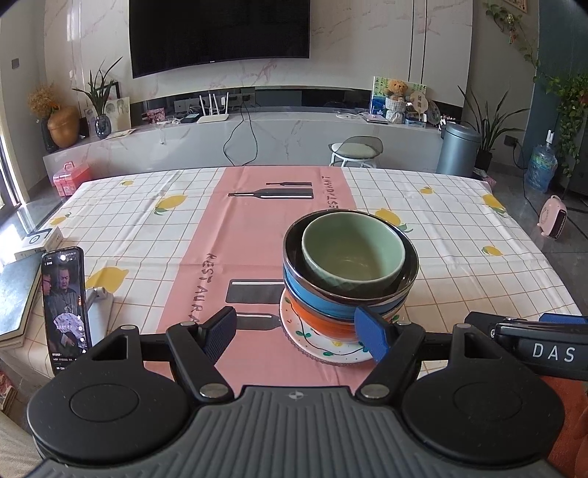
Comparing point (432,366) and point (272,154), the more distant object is point (272,154).
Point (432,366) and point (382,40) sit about 1.87m from each other.
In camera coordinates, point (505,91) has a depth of 1.42m.
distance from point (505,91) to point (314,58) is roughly 1.54m
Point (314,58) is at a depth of 1.45m.
